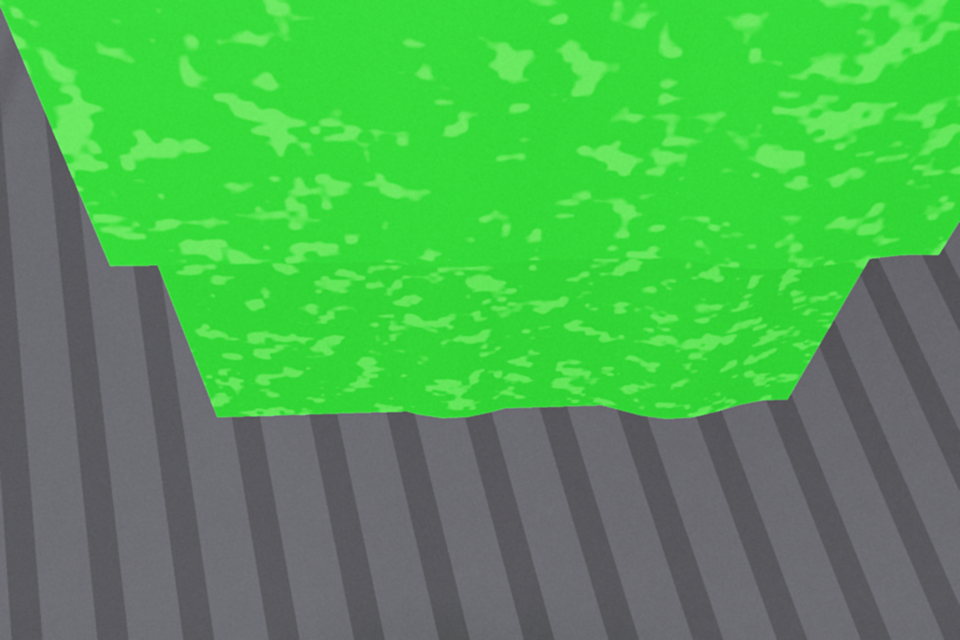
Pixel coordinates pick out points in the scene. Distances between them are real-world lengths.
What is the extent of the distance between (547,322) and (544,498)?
0.722 feet

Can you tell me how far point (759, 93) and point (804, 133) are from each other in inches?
0.51

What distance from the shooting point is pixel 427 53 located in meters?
0.19

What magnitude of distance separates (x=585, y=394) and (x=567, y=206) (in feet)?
0.42

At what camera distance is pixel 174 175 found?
221 millimetres

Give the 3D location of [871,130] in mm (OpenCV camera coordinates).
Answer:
(66, -32, 211)

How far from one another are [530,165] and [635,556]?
0.32m

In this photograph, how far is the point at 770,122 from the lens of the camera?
0.21 meters

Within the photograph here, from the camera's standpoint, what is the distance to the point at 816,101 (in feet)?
0.67

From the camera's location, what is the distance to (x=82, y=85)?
20.0cm

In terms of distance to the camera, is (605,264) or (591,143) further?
(605,264)

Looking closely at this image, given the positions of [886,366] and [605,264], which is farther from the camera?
[886,366]

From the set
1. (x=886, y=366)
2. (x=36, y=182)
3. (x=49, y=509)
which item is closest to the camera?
(x=49, y=509)

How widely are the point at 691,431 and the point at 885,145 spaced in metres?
0.33

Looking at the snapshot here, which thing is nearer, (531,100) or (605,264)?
(531,100)

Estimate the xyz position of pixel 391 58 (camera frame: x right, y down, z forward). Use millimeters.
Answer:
(-14, -41, 196)

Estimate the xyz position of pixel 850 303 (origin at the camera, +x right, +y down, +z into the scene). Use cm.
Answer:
(16.8, -0.7, 56.9)

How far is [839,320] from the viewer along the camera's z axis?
1.854 ft

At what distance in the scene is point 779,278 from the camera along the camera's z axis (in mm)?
294

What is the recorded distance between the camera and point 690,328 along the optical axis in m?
0.31

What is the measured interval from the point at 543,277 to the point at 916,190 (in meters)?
0.09

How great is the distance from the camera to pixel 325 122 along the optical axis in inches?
8.25

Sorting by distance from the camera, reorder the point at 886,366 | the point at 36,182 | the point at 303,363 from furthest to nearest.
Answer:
the point at 36,182 > the point at 886,366 > the point at 303,363
